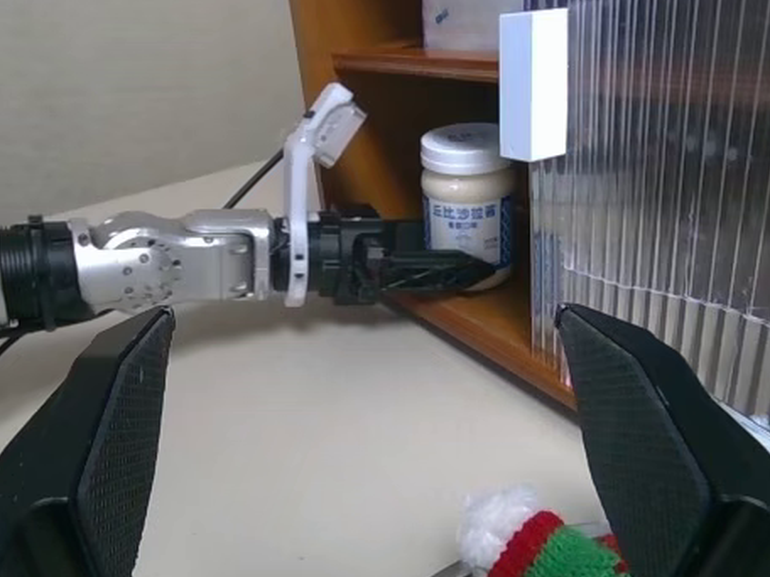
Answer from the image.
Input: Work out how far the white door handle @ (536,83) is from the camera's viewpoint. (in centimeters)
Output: approx. 26.0 centimeters
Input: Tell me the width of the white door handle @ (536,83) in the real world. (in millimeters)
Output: approx. 27 millimeters
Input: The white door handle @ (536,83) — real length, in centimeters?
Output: approx. 5.7 centimeters
